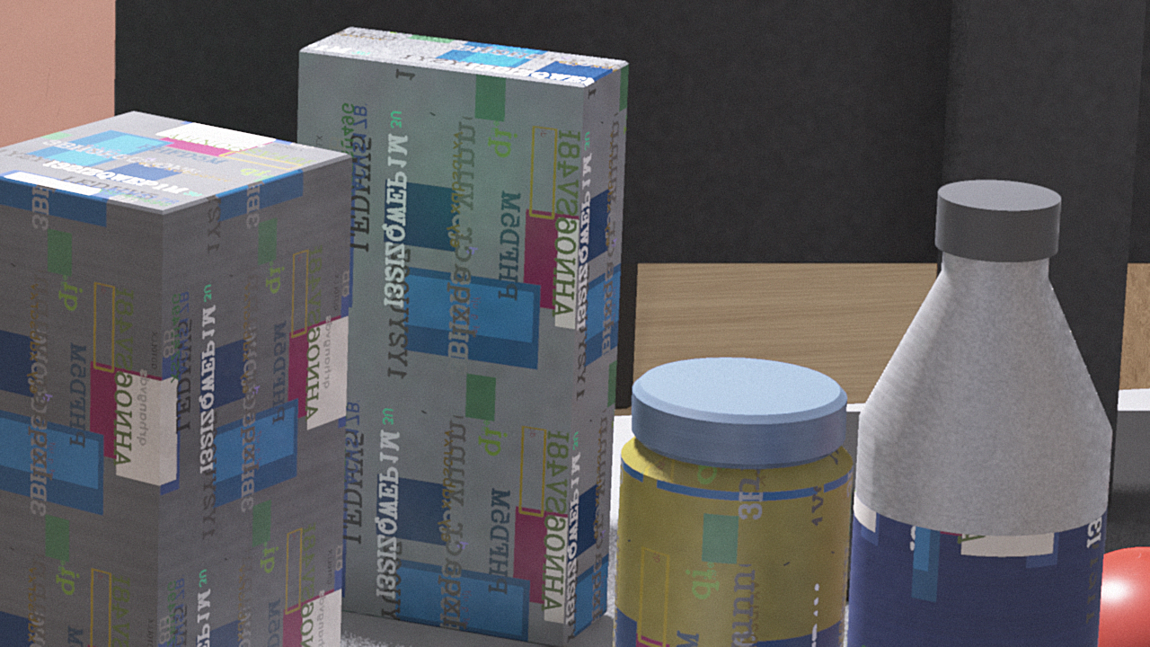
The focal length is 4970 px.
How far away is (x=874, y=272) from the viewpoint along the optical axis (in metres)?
4.936

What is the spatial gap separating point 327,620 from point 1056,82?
38.2cm

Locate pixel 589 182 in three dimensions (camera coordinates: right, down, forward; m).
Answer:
(0.004, -0.040, 1.425)

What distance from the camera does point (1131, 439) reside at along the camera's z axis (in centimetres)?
164.7

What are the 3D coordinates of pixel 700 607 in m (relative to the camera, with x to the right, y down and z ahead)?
(0.033, 0.075, 1.318)

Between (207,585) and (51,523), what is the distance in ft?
0.133

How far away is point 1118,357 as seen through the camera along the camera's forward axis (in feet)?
5.097

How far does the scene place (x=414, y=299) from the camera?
1447 millimetres

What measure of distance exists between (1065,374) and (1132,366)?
2488 millimetres

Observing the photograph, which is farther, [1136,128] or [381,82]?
[1136,128]

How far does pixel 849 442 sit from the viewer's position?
163.3cm

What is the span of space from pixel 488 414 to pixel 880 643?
0.820 ft

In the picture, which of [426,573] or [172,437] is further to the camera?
[426,573]

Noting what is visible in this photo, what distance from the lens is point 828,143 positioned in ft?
5.084

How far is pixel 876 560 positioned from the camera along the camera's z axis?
1221 millimetres

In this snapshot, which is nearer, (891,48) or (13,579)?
(13,579)

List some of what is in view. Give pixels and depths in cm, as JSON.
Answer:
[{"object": "box", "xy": [476, 326], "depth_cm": 144.1}]

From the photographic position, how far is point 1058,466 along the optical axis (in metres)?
1.204
